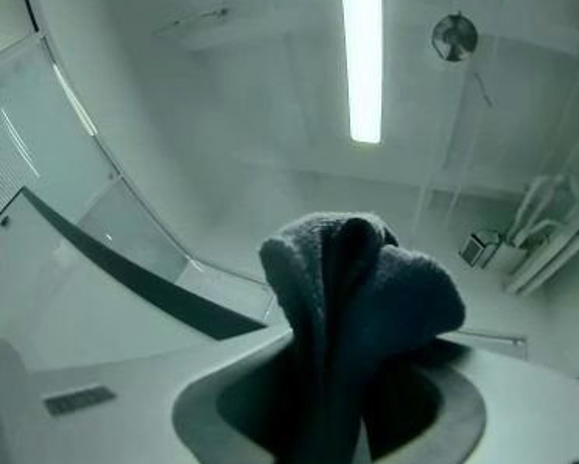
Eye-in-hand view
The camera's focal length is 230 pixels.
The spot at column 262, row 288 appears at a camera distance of 238 cm.
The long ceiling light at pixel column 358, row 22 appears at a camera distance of 77 cm.
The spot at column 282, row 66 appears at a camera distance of 186 cm.
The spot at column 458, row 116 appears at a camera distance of 148 cm.
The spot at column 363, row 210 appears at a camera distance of 248 cm.
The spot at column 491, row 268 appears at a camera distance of 177 cm.
